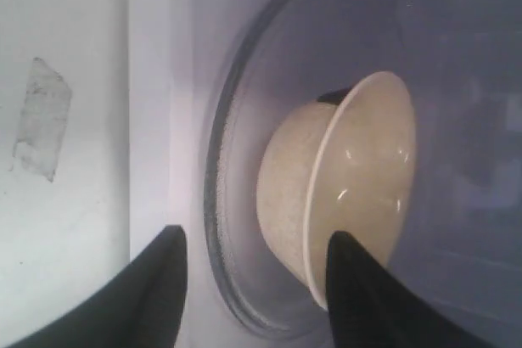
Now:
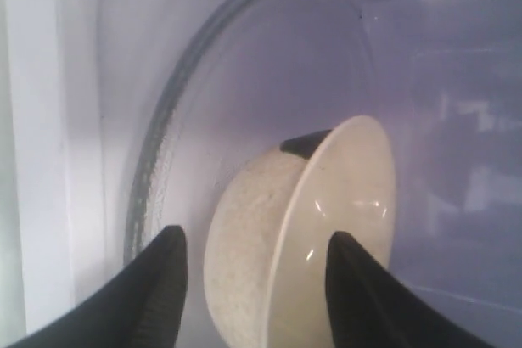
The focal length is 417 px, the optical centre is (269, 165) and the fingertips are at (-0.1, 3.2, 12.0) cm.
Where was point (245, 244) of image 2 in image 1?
[289, 172]
